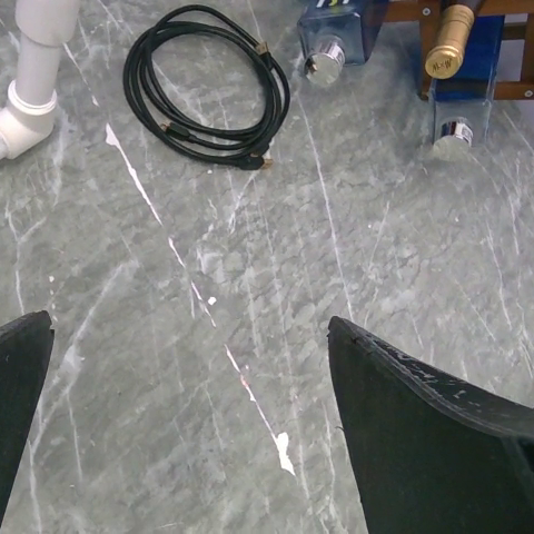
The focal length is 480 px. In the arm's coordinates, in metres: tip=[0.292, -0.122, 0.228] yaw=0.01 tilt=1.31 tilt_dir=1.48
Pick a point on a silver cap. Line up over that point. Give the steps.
Silver cap: pixel (325, 58)
Where the gripper would land: (85, 407)
Error right in the image: about 0.163 m
Error up in the image: about 0.301 m
Image right, in the arm's axes = (cos(yaw), sin(yaw)) = (cos(0.01), sin(0.01)) = (1.000, 0.010)
Image up, in the arm's axes = (-sin(yaw), cos(yaw)) = (-0.010, 1.000)
Move = error right * image right + error up * image up = 0.163 * (1.000, 0.010) + 0.301 * (-0.010, 1.000) = (0.160, 0.303) m
Target = tip + move = (0.292, -0.122) + (0.160, 0.303) = (0.452, 0.181) m
Distance to move = sqrt(0.160^2 + 0.303^2) = 0.343 m
Lined up before moving (within 0.02 m)? 0.343 >= 0.02, so no
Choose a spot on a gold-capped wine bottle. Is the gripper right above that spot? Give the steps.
Gold-capped wine bottle: pixel (439, 52)
Where the gripper would land: (85, 407)
Error right in the image: about 0.239 m
Error up in the image: about 0.286 m
Image right, in the arm's axes = (cos(yaw), sin(yaw)) = (cos(0.01), sin(0.01)) = (1.000, 0.010)
Image up, in the arm's axes = (-sin(yaw), cos(yaw)) = (-0.010, 1.000)
Move = error right * image right + error up * image up = 0.239 * (1.000, 0.010) + 0.286 * (-0.010, 1.000) = (0.236, 0.288) m
Target = tip + move = (0.292, -0.122) + (0.236, 0.288) = (0.528, 0.166) m
Distance to move = sqrt(0.236^2 + 0.288^2) = 0.372 m
Lined up (within 0.02 m)? 0.372 >= 0.02, so no
